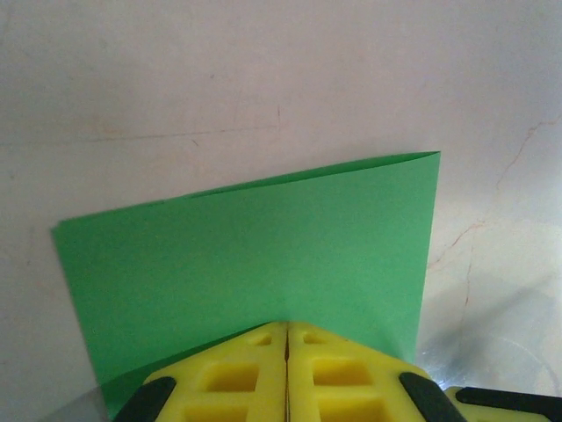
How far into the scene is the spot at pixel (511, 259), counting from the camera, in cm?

16.4 cm.

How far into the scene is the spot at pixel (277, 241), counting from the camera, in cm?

8.5 cm.

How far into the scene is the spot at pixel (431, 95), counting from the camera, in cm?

10.4 cm.

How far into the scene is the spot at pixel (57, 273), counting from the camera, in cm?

6.2 cm.

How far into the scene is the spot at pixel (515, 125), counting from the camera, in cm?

13.6 cm.

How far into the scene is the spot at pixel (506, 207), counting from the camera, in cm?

14.8 cm.

